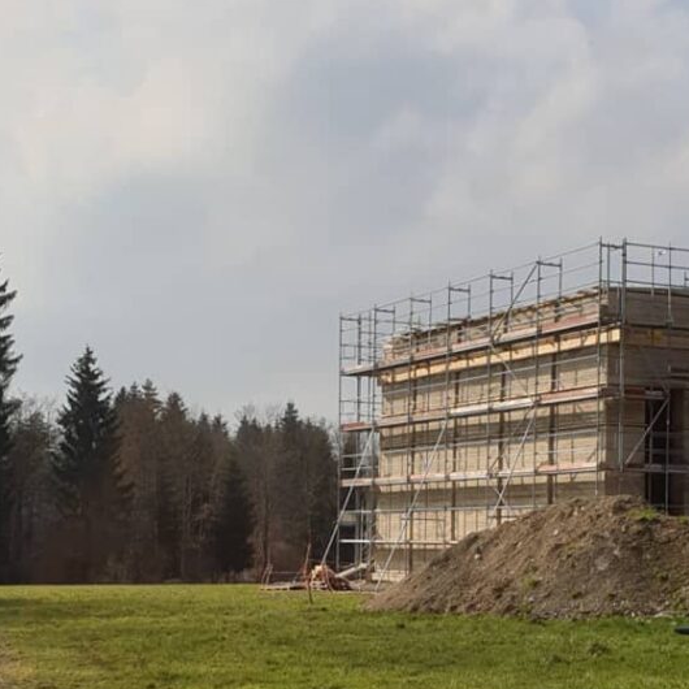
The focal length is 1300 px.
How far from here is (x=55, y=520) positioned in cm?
7255

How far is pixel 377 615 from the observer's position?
2339cm

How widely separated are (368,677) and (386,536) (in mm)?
30215

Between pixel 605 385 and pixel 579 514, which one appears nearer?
pixel 579 514

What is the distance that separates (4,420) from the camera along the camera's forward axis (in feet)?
204

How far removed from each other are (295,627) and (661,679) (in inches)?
382

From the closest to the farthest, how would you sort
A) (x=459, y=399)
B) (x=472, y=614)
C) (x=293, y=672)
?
(x=293, y=672), (x=472, y=614), (x=459, y=399)

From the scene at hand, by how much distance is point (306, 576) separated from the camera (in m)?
41.0

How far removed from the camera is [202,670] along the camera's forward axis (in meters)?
15.3

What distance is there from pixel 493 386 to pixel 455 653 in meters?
23.5

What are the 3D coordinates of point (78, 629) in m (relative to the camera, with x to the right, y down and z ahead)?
(-4.51, 4.88, 22.70)

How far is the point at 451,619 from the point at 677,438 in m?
14.3

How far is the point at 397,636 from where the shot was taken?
1882cm

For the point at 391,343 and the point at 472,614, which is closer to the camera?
the point at 472,614

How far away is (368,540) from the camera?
1718 inches

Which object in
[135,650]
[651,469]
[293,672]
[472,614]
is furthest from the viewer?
[651,469]

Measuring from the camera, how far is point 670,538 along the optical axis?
22134 mm

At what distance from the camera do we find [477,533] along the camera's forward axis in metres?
26.5

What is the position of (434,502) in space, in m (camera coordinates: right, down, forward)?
(2.88, 5.03, 41.25)

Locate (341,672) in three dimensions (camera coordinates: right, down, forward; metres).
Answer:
(-0.03, 3.64, 14.47)

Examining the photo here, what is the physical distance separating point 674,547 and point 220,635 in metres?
7.76

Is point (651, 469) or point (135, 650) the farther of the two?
point (651, 469)

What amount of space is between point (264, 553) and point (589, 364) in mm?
43708
